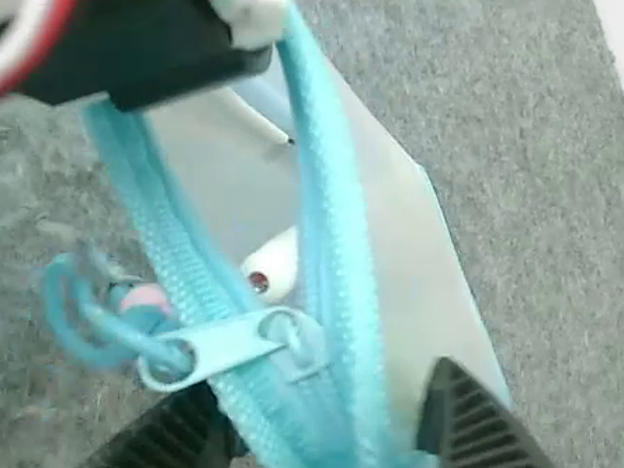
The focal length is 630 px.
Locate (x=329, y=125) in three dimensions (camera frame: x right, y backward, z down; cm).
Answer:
(0.3, -11.1, -1.9)

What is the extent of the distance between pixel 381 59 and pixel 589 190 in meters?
0.160

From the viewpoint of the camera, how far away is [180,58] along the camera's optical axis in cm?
9.3

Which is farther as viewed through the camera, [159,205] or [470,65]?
[470,65]

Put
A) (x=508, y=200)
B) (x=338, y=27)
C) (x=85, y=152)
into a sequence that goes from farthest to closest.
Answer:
(x=508, y=200)
(x=338, y=27)
(x=85, y=152)

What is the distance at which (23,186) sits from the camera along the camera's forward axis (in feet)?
0.766

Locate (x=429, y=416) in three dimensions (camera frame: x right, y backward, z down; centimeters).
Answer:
(2.2, -11.7, 3.4)

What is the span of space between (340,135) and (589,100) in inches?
13.52

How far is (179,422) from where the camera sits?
105 mm

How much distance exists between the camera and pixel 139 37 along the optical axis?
87 mm

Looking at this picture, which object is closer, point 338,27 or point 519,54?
point 338,27

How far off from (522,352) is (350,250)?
256mm

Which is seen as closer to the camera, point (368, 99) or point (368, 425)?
point (368, 425)

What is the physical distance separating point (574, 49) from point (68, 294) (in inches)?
13.24

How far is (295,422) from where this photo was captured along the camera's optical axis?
0.367 ft

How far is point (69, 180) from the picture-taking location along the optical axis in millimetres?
242

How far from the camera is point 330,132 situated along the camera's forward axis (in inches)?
4.38

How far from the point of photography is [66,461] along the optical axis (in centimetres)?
22.2

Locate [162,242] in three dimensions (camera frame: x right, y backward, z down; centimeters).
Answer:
(-2.6, -11.2, 0.2)

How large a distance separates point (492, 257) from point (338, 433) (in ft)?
0.805

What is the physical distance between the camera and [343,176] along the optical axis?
112mm

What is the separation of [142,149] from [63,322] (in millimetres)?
140

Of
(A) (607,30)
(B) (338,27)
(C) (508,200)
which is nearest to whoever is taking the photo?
(B) (338,27)
